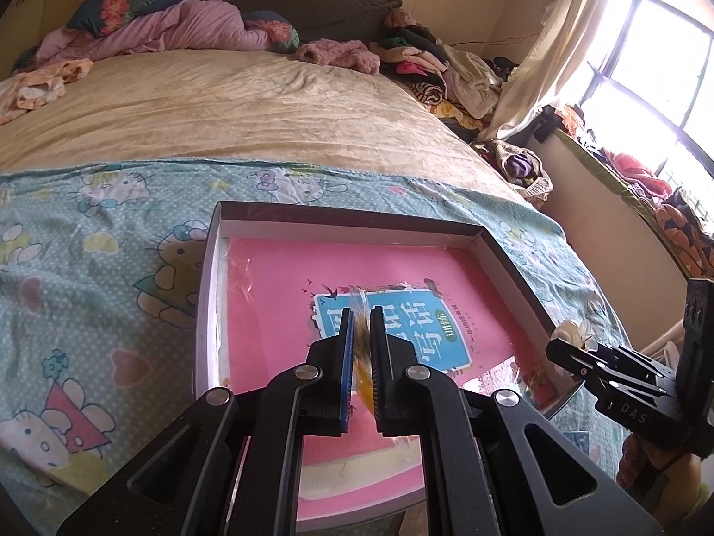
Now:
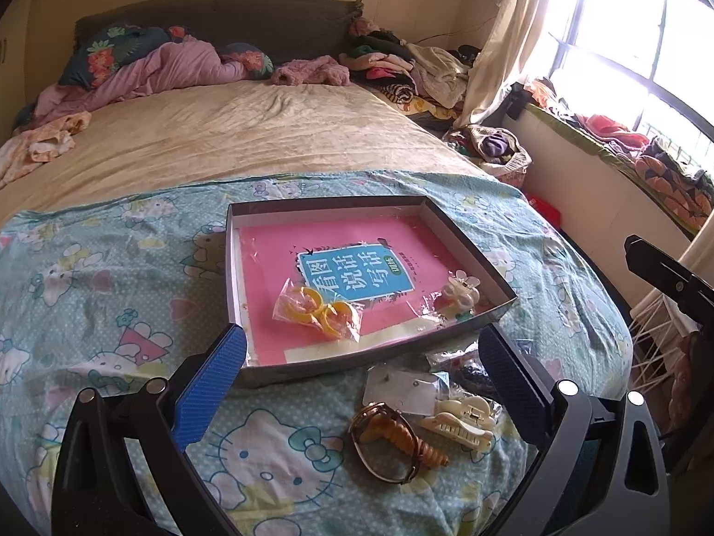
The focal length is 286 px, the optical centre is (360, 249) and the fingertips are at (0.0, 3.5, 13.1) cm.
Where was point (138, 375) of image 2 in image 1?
[68, 470]
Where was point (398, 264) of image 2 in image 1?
[452, 324]
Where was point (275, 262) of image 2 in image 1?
[278, 306]
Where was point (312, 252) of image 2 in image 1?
[336, 294]
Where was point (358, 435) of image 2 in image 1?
out of view
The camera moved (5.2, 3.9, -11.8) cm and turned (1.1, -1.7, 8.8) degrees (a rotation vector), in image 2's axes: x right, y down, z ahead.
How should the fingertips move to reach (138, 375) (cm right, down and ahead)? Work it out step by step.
Same point in image 1: (68, 470)
Lens distortion: too large to triangulate
Depth ≈ 16.3 cm
Right of the camera ≈ -18.2 cm
Down from the camera ≈ 10.3 cm
From the fingertips = (right, down, depth) - fingertips = (-18.2, 10.3, 16.3) - (0.0, 3.5, 13.1) = (-18.2, 6.8, 3.2) cm
Between the fingers? no
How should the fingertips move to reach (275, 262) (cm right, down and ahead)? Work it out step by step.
Same point in image 1: (278, 306)
Lens distortion: small
With the camera's turn undone = (278, 306) rotated by (-1.1, 1.7, -8.8) degrees = (297, 322)
Parallax in y = 322 - 262 = 60 px
Pixels from centre = 322 - 249 = 73 px
Depth = (focal length × move down - pixels from centre × move ahead) / parallax = (286 × 3.9 - 73 × (-11.8)) / 60 = (1115.4 - (-861.4)) / 60 = 1976.8 / 60 = 32.9 cm
Right of the camera ≈ -10.1 cm
Down from the camera ≈ 1.6 cm
From the fingertips = (right, down, depth) - fingertips = (-10.1, 1.6, 32.9) - (0.0, 3.5, 13.1) = (-10.1, -1.9, 19.8) cm
Between the fingers? no
